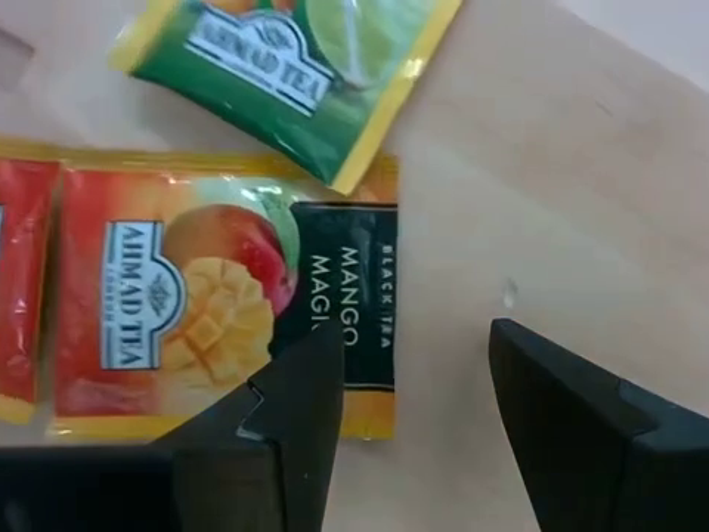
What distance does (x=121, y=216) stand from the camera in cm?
11.4

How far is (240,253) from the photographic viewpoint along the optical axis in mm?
113

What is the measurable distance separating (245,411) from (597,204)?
0.09m

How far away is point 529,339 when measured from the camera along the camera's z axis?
91mm

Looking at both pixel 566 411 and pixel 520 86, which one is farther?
pixel 520 86

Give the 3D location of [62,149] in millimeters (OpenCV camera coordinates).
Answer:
(-70, -28, 119)

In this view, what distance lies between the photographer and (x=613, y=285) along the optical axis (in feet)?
0.36

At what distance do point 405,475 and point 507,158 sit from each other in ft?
0.25

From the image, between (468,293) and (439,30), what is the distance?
0.06 meters

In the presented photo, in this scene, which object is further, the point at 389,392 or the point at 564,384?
the point at 389,392

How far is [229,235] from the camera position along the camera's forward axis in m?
0.11

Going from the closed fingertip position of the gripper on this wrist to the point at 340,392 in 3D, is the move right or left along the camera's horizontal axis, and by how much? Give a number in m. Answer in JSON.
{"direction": "left", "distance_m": 0.019}

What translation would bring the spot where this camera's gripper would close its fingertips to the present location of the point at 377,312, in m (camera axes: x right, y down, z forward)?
(-0.011, -0.008, 0.003)

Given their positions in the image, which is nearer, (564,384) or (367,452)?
(564,384)

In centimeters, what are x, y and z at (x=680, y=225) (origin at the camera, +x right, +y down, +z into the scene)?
(7.6, -1.0, 10.8)

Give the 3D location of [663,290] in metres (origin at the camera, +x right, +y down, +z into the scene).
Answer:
(0.072, 0.006, 0.108)

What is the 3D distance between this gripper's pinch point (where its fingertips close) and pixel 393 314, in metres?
0.01

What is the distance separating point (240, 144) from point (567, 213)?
0.08m

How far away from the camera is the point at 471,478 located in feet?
0.36

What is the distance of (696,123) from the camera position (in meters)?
0.11

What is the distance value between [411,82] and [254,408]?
8.2cm

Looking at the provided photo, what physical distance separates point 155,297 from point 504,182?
8.5 centimetres

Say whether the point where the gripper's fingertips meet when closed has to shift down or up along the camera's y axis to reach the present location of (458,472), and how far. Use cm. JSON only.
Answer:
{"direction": "down", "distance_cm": 2.9}

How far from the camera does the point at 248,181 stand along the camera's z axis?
115mm

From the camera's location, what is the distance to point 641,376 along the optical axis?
10.8 centimetres
